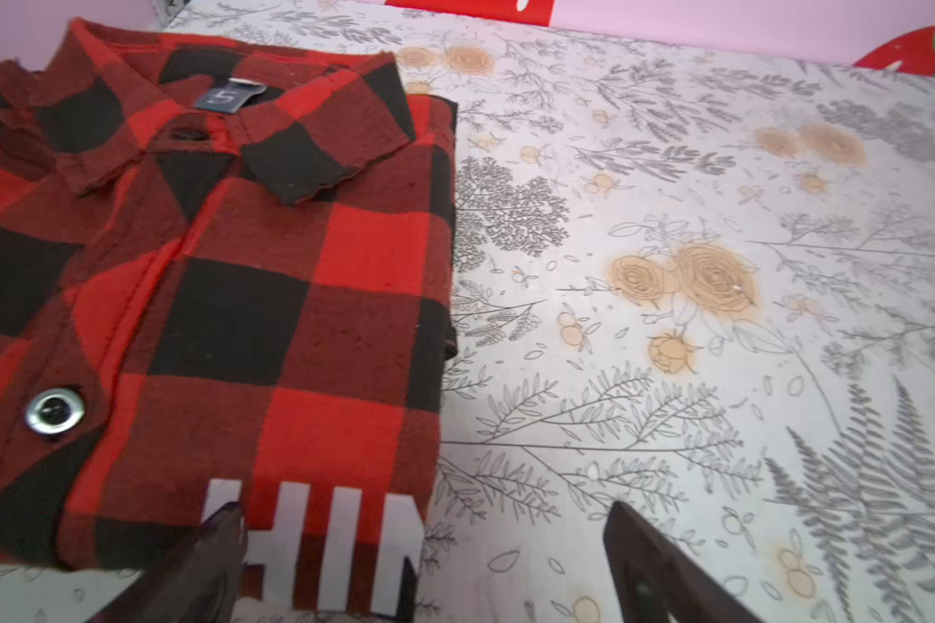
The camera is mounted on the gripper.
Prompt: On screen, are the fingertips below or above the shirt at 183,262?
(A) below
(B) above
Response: (A)

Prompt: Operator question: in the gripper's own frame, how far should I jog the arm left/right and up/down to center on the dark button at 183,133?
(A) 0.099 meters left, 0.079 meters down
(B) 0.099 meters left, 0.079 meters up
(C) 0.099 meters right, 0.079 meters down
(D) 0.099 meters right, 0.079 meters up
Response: (B)

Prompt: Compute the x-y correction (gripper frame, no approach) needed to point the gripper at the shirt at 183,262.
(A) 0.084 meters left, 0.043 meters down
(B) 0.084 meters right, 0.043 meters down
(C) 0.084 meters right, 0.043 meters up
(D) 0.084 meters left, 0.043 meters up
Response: (D)

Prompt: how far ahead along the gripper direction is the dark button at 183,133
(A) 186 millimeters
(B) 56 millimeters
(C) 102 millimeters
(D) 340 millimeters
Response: (C)

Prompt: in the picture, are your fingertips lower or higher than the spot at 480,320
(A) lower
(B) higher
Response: (A)

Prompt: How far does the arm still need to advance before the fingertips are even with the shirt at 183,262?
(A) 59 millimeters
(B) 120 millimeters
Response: (A)

